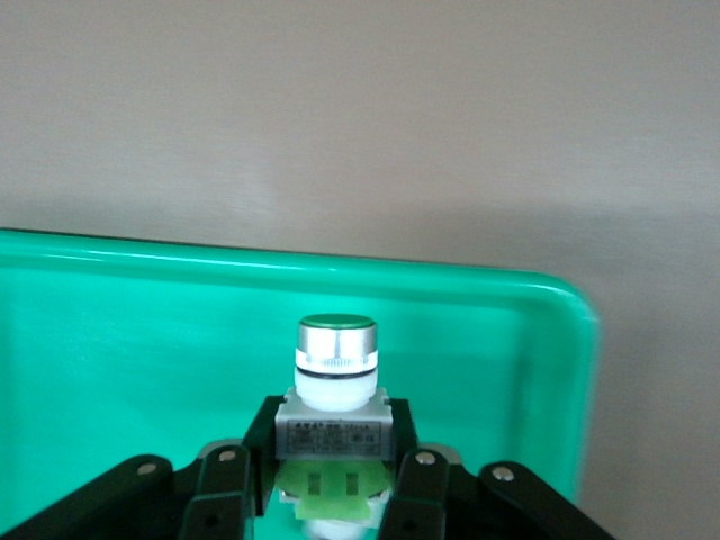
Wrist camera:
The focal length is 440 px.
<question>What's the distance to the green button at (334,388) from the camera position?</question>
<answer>13.5 cm</answer>
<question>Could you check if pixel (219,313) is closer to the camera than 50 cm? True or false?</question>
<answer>true</answer>
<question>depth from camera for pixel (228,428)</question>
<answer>23.0 cm</answer>
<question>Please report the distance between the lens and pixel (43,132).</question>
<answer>21.6 cm</answer>
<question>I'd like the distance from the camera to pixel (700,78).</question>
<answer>20.2 cm</answer>
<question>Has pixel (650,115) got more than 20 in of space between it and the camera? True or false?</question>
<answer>false</answer>
